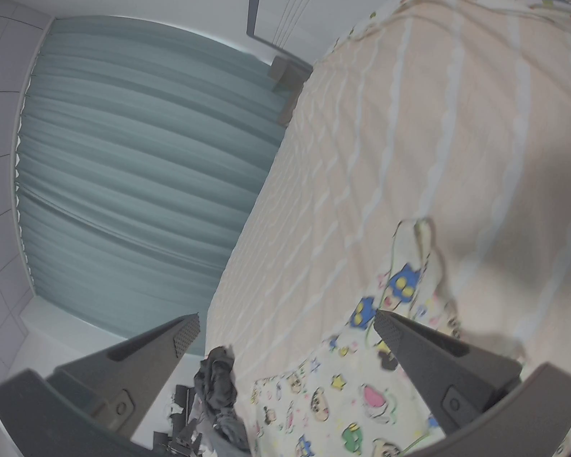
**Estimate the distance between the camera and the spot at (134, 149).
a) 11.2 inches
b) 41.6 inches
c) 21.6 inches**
b

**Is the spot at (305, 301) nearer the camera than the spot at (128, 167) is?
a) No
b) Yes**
b

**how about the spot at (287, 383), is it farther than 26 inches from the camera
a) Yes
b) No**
b

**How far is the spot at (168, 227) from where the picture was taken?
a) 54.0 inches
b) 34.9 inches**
a

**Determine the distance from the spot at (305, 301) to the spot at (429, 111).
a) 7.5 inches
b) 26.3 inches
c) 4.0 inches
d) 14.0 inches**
d

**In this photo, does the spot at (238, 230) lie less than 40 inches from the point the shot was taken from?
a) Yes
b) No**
b

